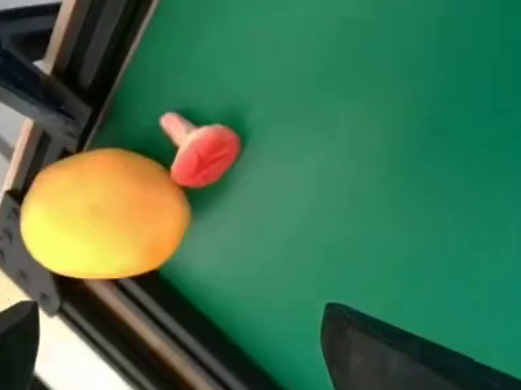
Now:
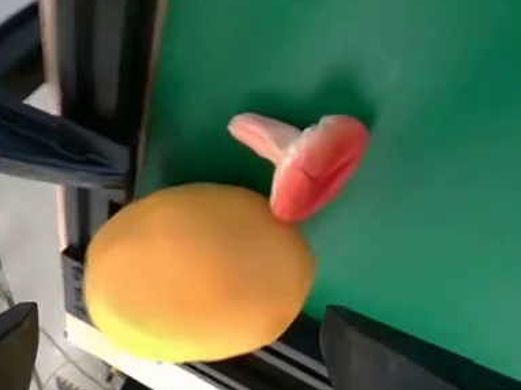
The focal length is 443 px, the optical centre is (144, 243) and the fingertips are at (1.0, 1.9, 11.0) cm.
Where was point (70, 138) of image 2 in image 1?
[52, 90]
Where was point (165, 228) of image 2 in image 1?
[101, 166]
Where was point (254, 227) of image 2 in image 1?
[157, 180]
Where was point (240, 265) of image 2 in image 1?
[142, 201]
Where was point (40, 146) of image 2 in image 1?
[28, 91]
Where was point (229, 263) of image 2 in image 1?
[135, 198]
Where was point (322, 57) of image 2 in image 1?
[226, 92]
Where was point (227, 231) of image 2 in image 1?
[140, 180]
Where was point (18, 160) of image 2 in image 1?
[10, 91]
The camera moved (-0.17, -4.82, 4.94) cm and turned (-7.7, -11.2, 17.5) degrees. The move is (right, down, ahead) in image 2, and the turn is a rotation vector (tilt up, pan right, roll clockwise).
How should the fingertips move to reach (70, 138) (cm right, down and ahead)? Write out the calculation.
In image 1: (52, 90)
Lens distortion: small
Without the rotation = (52, 90) rotated by (7.7, 11.2, -17.5) degrees = (85, 50)
Shift in y = 50 - 138 = -88 px
Pixels from centre = 50 - 243 = -193 px
Depth = (focal length × move down - pixels from centre × move ahead) / shift = (443 × (-4.82) - (-193) × 4.94) / (-88) = (-2135.26 - (-953.42)) / (-88) = -1181.84 / (-88) = 13.4 cm
Right of the camera = (x - centre x) × depth / focal length = (70 - 144) × 13.4 / 443 = -2.2 cm
Down from the camera = (y - centre y) × depth / focal length = (138 - 243) × 13.4 / 443 = -3.2 cm
Offset = (right, down, depth) - fingertips = (-2.2, -3.2, 13.4) - (1.0, 1.9, 11.0) = (-3.2, -5.1, 2.4) cm
Between the fingers? no
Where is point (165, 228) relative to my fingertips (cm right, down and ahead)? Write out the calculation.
In image 1: (101, 166)
Lens distortion: small
Without the rotation = (101, 166) rotated by (7.7, 11.2, -17.5) degrees = (156, 108)
Shift in y = 108 - 228 = -120 px
Pixels from centre = 108 - 243 = -135 px
Depth = (focal length × move down - pixels from centre × move ahead) / shift = (443 × (-4.82) - (-135) × 4.94) / (-120) = (-2135.26 - (-666.9)) / (-120) = -1468.36 / (-120) = 12.2 cm
Right of the camera = (x - centre x) × depth / focal length = (165 - 144) × 12.2 / 443 = 0.6 cm
Down from the camera = (y - centre y) × depth / focal length = (228 - 243) × 12.2 / 443 = -0.4 cm
Offset = (right, down, depth) - fingertips = (0.6, -0.4, 12.2) - (1.0, 1.9, 11.0) = (-0.4, -2.3, 1.2) cm
Between the fingers? no
